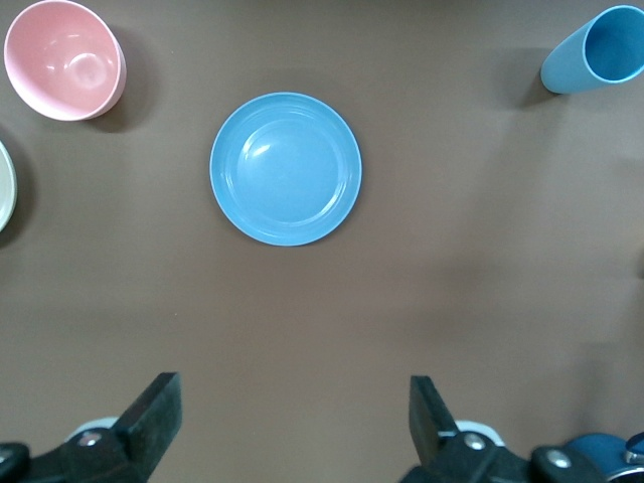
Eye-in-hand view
TCP aim correction toward the blue plate near <285, 158> = 3.9 cm to the left / 13.1 cm up
